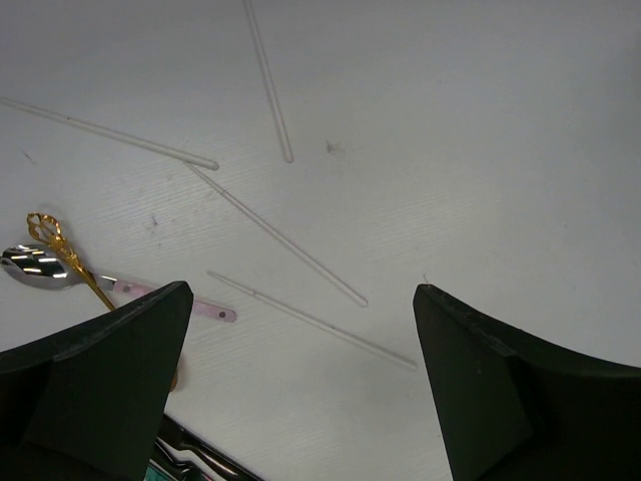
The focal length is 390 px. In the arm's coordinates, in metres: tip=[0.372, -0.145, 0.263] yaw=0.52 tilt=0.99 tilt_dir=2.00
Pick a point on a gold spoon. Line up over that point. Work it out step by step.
Gold spoon: pixel (60, 252)
Spot straight below the gripper: (277, 287)
Gap right in the image ≈ -0.199 m
Gap up in the image ≈ 0.031 m
Image right, in the arm's axes = (cos(yaw), sin(yaw)) = (cos(0.52), sin(0.52)) = (0.868, 0.497)
Image up, in the arm's axes = (-sin(yaw), cos(yaw)) = (-0.497, 0.868)
Move = gap right × image right + gap up × image up = -0.199 × (0.868, 0.497) + 0.031 × (-0.497, 0.868) = (-0.188, -0.072) m
Target = tip + move = (0.372, -0.145) + (-0.188, -0.072) = (0.184, -0.217) m
Distance to move = √((-0.188)² + (-0.072)²) = 0.201 m
Already lined up (within 0.02 m)? 0.201 ≥ 0.02, so no
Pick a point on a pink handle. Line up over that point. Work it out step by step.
Pink handle: pixel (213, 311)
Spot straight below the gripper: (277, 287)
Gap right in the image ≈ -0.061 m
Gap up in the image ≈ -0.023 m
Image right, in the arm's axes = (cos(yaw), sin(yaw)) = (cos(0.52), sin(0.52)) = (0.868, 0.497)
Image up, in the arm's axes = (-sin(yaw), cos(yaw)) = (-0.497, 0.868)
Move = gap right × image right + gap up × image up = -0.061 × (0.868, 0.497) + (-0.023) × (-0.497, 0.868) = (-0.042, -0.050) m
Target = tip + move = (0.372, -0.145) + (-0.042, -0.050) = (0.330, -0.195) m
Distance to move = √((-0.042)² + (-0.050)²) = 0.065 m
Already lined up (within 0.02 m)? 0.065 ≥ 0.02, so no
